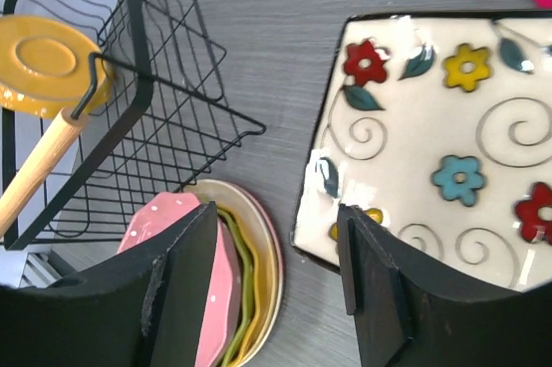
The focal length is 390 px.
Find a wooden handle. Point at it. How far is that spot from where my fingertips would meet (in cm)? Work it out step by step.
Where the fingertips would meet: at (277, 214), depth ≈ 14.9 cm
Wooden handle: at (65, 128), depth ≈ 26.2 cm
Forward = object depth − fingertip depth = 26.2 − 14.9 = 11.3 cm
Right of the fingertips ≈ -14.5 cm
Down from the fingertips ≈ -4.4 cm
Distance = √(forward² + right² + down²) = √(11.3² + (-14.5)² + (-4.4)²) = 18.9 cm
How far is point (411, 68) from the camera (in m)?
0.304
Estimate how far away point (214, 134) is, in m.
0.477
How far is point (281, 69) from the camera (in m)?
0.435
